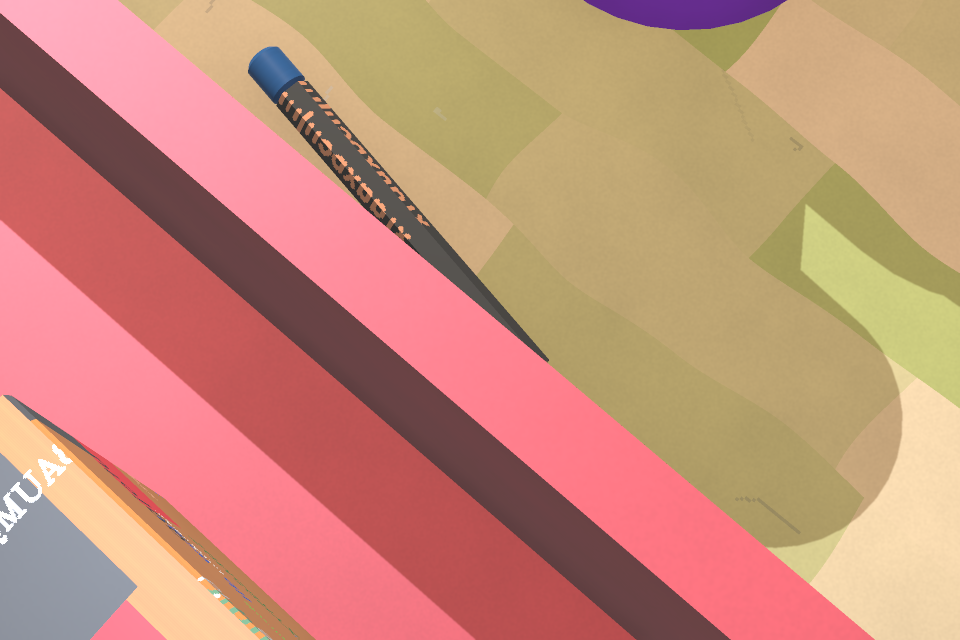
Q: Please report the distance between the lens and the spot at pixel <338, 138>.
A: 0.32 metres
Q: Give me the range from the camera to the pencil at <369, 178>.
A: 0.32 metres
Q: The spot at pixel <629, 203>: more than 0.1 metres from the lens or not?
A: yes
